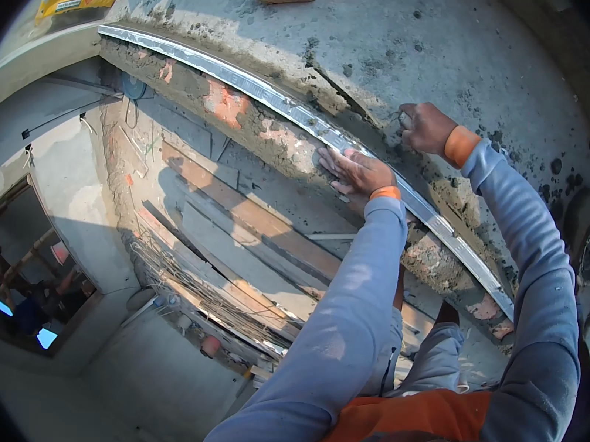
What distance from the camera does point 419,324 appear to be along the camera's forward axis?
1149mm

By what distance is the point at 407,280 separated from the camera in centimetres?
105.8

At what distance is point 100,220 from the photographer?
178.3cm

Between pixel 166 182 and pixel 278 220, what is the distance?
95.8 centimetres

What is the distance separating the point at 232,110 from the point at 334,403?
55.8 centimetres

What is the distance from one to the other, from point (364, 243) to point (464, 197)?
0.331m

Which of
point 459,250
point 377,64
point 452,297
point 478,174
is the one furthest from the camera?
point 452,297

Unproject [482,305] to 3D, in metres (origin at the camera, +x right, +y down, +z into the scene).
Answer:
(0.538, 0.244, 0.452)

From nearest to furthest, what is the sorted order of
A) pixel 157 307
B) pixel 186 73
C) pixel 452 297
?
pixel 186 73 → pixel 452 297 → pixel 157 307

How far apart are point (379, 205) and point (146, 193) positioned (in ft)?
6.860

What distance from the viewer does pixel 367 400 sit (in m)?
0.389

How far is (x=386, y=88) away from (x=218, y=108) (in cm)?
38.3

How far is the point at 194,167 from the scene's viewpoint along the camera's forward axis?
116.2 cm

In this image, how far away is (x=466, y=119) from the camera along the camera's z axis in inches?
13.15

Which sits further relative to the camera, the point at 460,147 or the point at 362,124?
the point at 362,124

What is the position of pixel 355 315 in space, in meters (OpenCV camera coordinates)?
(0.069, 0.108, 0.237)

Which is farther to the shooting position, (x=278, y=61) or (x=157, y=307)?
(x=157, y=307)

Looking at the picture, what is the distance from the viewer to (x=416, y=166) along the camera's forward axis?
1.439 feet

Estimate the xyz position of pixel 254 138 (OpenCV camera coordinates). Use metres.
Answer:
(-0.092, -0.188, 0.486)

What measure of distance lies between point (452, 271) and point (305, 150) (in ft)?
1.485

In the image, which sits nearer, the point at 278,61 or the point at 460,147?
the point at 460,147

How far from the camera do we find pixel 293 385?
0.577ft

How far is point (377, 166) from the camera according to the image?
36.3cm
